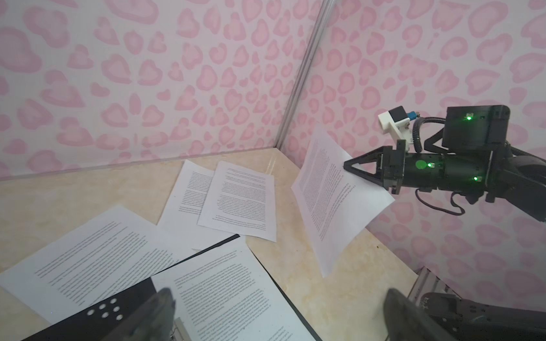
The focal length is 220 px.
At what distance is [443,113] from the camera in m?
0.626

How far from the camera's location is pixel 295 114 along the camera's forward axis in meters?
0.994

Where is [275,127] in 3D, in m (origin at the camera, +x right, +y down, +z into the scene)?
(0.013, -0.183, 1.007)

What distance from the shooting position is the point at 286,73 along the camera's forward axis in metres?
0.874

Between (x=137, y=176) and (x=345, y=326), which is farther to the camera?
(x=137, y=176)

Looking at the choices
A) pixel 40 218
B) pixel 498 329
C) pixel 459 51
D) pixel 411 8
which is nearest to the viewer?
pixel 498 329

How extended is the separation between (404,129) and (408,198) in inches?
15.94

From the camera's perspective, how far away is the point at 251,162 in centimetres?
85.7

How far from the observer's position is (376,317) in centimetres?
49.9

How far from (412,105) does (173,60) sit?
27.96 inches

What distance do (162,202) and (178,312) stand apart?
10.57 inches

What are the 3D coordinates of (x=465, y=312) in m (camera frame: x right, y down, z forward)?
(0.335, 0.230, 0.366)

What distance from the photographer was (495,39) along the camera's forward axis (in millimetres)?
535

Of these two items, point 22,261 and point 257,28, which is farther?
point 257,28

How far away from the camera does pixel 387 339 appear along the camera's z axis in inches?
18.39

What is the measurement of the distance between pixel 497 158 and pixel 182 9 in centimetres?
69.2

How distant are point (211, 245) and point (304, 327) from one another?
10.08 inches

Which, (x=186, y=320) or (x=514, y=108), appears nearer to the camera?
(x=186, y=320)

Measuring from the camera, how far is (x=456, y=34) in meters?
0.584

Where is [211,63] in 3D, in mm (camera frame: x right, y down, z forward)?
(-184, -301, 668)

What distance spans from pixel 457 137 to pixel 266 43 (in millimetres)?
632

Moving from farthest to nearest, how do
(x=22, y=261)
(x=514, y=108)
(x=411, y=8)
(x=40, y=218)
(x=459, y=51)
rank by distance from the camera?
(x=411, y=8), (x=459, y=51), (x=514, y=108), (x=40, y=218), (x=22, y=261)

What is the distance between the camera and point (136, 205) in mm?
530
